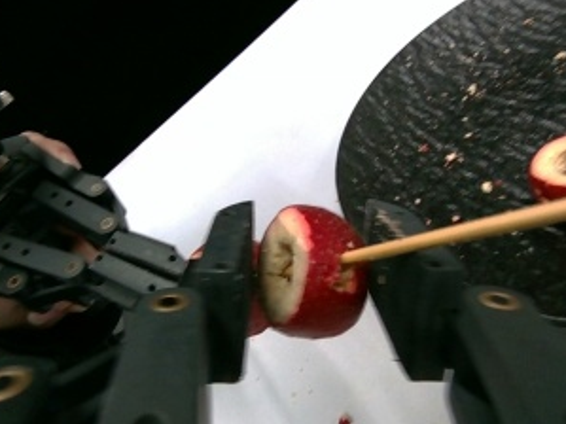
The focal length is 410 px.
Operator: Which sits in front relative to the camera, the point at <226, 300> or the point at <538, 296>?
Robot: point at <226, 300>
Operator: Which one is farther, camera-wise: the point at <159, 415> or the point at <106, 282>?
Robot: point at <106, 282>
Operator: Ranking the point at <424, 199> and the point at <258, 161> by distance from the camera, which comes out farther?
Robot: point at <258, 161>
Operator: For this image, determine the depth of the point at <29, 182>. Use metres. Leave out the unit.
Robot: 0.18
Operator: what is distance between the point at <538, 296> and the point at <258, 161>
Use metres. Leave out the unit.
Robot: 0.23
